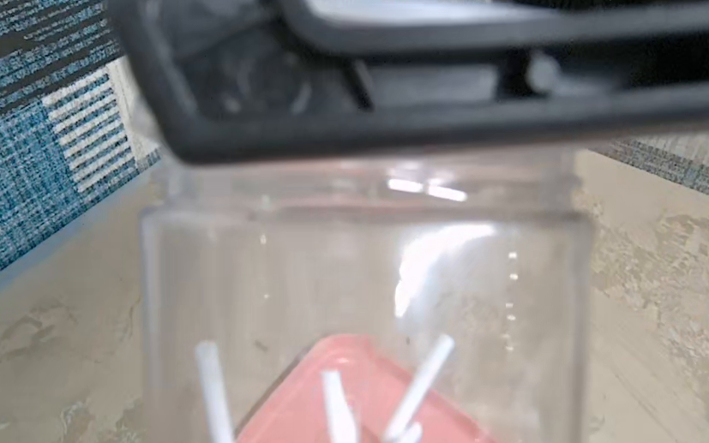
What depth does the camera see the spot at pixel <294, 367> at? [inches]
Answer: 2.6 in
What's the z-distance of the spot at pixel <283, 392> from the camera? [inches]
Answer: 2.6 in
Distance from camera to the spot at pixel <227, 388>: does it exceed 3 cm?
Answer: yes
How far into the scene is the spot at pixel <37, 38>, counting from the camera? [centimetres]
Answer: 49.4 cm
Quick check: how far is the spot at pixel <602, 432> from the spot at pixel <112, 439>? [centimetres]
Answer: 34.2 cm
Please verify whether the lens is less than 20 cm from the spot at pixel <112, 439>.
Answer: no
